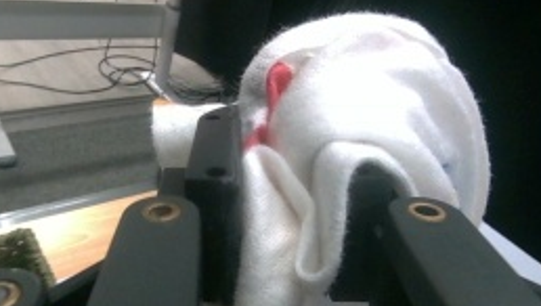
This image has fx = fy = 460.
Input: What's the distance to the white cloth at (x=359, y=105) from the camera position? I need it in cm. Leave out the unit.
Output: 9.8
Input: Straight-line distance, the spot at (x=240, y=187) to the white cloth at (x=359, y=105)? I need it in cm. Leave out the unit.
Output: 3.1
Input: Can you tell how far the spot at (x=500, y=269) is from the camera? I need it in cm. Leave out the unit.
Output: 6.7
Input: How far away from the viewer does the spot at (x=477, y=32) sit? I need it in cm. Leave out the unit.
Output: 128.2
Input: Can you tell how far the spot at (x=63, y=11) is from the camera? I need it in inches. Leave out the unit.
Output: 65.4
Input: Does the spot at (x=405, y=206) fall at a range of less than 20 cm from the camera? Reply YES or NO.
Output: YES.
